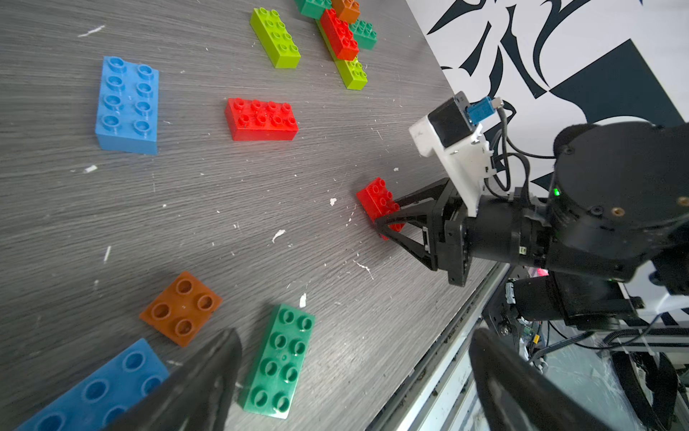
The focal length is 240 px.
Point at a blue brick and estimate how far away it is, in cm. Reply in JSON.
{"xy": [97, 388], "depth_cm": 12.0}
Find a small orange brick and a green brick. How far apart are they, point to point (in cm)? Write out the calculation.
Small orange brick: at (181, 308), depth ≈ 15.1 cm
Green brick: at (278, 359), depth ≈ 17.1 cm
Gap across the image ≈ 6.9 cm
Depth gap = 17.1 - 15.1 = 2.0 cm
Total distance = √(gap across the image² + depth gap²) = √(6.9² + 2.0²) = 7.2 cm
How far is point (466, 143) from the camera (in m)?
0.197
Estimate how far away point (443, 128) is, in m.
0.195
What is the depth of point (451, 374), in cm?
29.2
